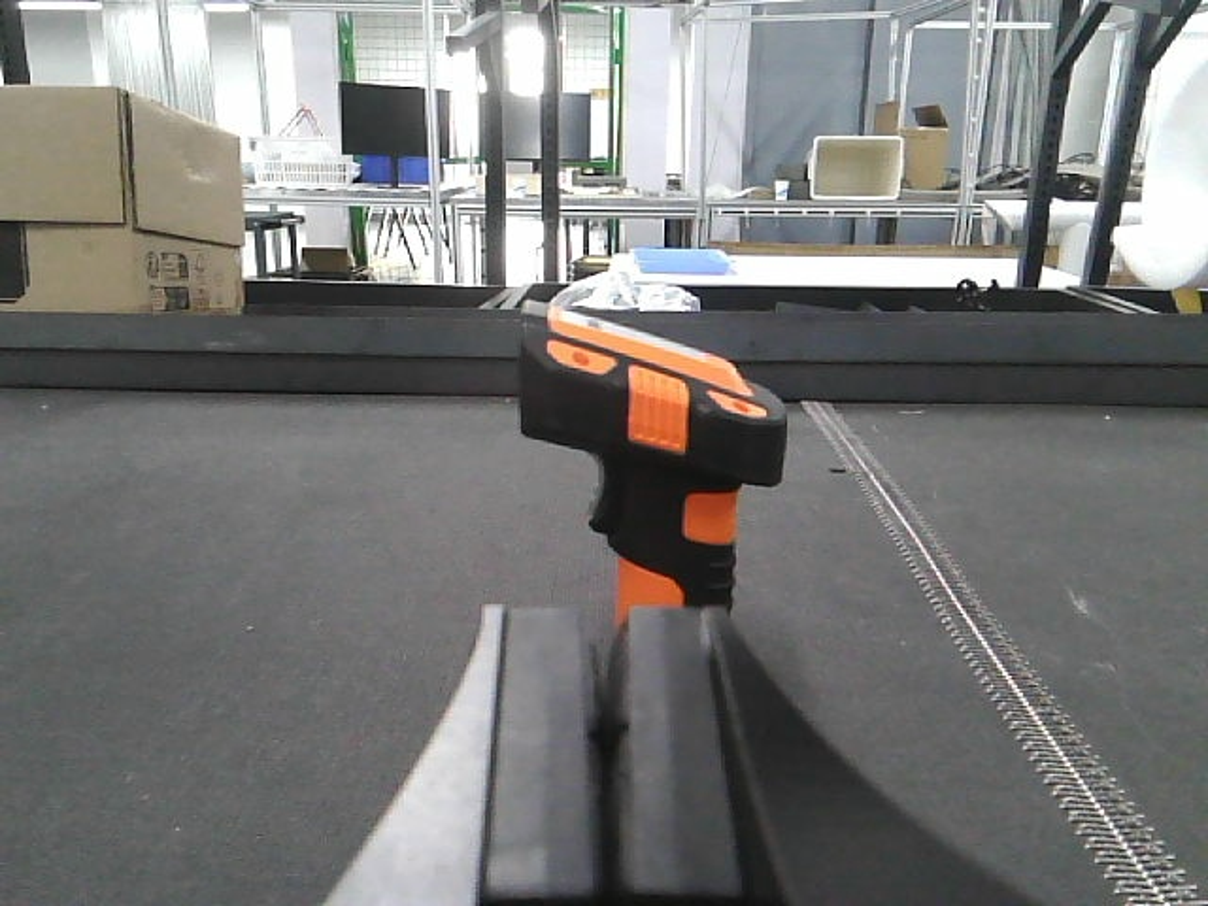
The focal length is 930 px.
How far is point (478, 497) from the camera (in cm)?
66.8
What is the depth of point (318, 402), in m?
0.91
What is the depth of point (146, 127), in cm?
96.4
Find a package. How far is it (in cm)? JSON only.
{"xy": [119, 187], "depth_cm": 93.0}
